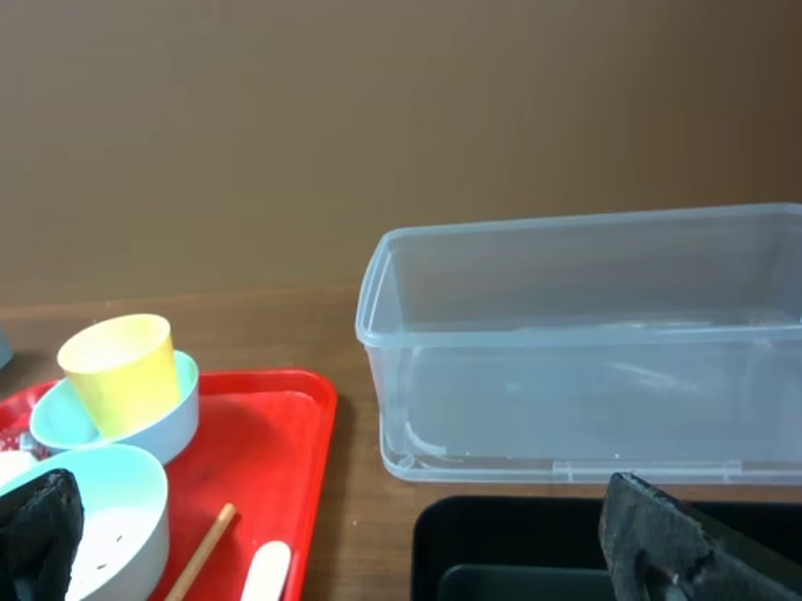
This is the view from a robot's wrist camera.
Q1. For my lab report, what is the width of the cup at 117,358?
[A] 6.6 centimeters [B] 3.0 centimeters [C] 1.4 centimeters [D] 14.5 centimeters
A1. [A] 6.6 centimeters

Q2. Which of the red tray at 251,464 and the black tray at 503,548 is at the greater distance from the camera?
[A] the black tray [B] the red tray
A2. [B] the red tray

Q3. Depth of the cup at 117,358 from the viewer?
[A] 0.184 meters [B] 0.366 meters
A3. [B] 0.366 meters

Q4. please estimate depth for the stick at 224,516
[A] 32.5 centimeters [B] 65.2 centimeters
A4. [A] 32.5 centimeters

